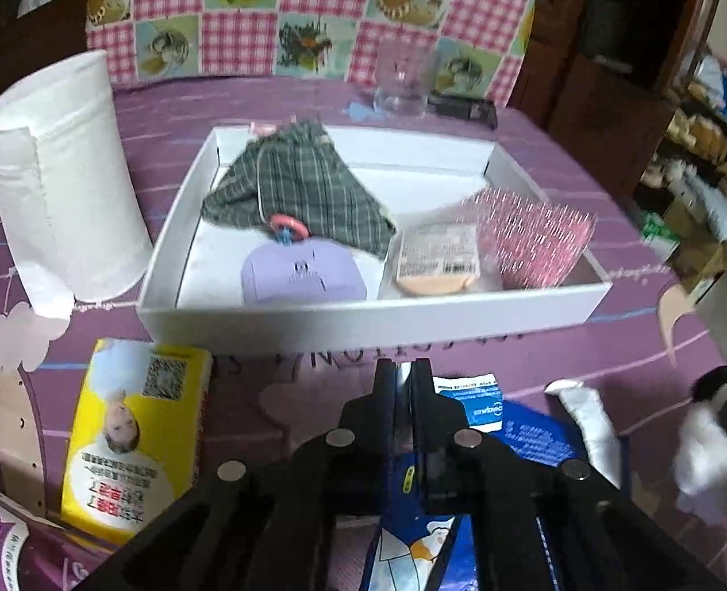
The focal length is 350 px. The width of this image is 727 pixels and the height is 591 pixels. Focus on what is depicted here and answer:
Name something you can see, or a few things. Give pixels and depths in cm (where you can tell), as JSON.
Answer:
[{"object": "grey plaid cloth", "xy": [301, 185], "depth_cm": 18.6}, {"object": "clear labelled wrapper", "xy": [439, 260]}, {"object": "lilac pouch", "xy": [304, 277], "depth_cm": 18.2}]

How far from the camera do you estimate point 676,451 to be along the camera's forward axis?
0.149m

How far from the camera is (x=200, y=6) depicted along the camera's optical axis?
0.350 m

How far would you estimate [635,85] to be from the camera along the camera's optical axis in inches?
18.67

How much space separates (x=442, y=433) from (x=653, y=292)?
30.3cm

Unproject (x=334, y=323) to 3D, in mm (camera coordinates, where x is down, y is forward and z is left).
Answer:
(13, 163, 13)

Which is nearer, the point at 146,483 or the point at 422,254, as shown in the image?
the point at 146,483

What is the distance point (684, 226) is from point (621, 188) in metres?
0.375

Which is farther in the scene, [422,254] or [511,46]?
[511,46]

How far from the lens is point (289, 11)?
382 mm

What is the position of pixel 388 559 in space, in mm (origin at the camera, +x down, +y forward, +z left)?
(108, 115, -7)

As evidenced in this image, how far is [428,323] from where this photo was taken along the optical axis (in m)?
0.174

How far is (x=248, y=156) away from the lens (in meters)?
0.201

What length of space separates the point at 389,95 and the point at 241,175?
280 millimetres

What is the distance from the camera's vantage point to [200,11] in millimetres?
357

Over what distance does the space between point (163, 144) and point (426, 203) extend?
0.289 m

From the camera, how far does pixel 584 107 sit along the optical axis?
52.8cm

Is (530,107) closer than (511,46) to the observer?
No
